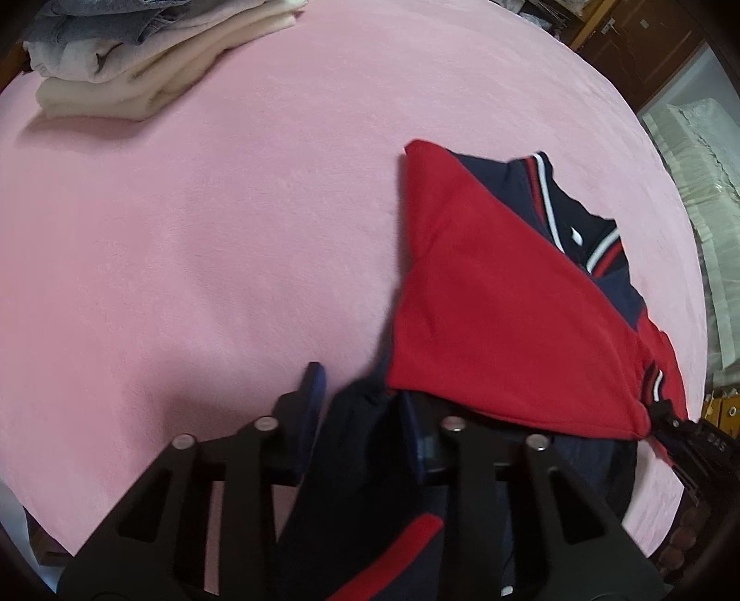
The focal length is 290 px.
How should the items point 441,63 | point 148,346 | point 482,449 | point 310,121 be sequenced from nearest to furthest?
point 482,449 → point 148,346 → point 310,121 → point 441,63

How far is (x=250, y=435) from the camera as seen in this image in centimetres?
7.2

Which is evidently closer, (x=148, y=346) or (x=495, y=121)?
(x=148, y=346)

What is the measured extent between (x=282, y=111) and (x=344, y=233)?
118 millimetres

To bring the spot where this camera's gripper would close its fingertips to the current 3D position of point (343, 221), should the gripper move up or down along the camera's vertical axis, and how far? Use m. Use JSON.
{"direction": "up", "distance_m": 0.078}

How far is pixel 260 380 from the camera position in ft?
0.429

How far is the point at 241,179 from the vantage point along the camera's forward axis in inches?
6.17

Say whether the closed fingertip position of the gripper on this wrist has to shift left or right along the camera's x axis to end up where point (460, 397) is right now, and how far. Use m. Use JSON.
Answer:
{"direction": "right", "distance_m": 0.044}

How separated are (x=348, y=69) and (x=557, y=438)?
341 mm

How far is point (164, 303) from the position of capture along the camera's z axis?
0.128 meters

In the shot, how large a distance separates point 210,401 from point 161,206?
0.123 m

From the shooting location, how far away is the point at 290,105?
0.598ft

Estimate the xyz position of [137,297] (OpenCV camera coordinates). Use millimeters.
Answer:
(-131, 1, 125)

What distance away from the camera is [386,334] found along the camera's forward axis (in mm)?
151

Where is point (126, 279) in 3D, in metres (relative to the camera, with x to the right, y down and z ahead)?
(-0.143, -0.010, 0.125)

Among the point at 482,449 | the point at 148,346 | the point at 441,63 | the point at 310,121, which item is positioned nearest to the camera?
the point at 482,449

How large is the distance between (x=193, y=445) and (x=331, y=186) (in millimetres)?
157

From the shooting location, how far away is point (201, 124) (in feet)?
0.531

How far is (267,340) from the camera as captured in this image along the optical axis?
0.137 m

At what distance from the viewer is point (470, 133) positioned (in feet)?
0.706

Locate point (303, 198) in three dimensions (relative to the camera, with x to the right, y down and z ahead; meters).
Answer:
(-0.037, -0.059, 0.162)

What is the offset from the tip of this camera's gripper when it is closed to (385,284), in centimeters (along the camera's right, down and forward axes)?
(1.1, -4.1, 2.8)

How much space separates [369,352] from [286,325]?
0.045 meters

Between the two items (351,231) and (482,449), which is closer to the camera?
(482,449)

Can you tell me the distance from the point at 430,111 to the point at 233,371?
0.254m

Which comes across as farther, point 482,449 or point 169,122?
point 169,122

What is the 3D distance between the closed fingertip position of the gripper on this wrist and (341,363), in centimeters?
1.6
